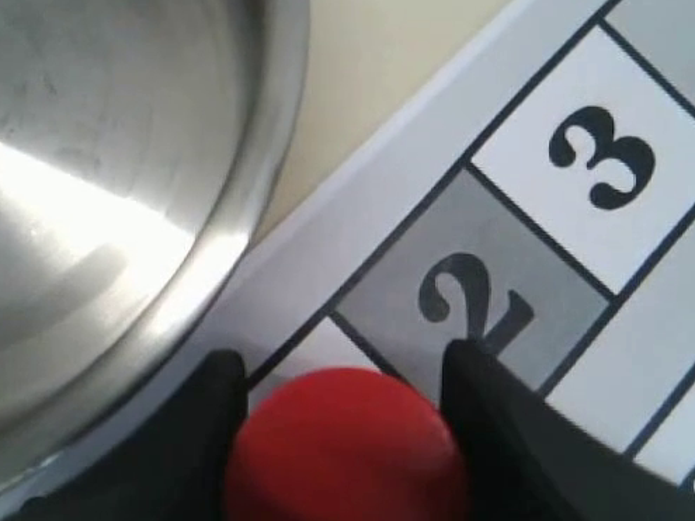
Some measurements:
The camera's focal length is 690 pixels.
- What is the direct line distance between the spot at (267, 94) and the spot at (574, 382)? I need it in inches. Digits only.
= 3.6
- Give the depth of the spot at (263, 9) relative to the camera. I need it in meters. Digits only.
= 0.119
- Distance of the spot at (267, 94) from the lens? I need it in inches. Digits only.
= 4.5
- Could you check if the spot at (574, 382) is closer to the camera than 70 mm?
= Nope.
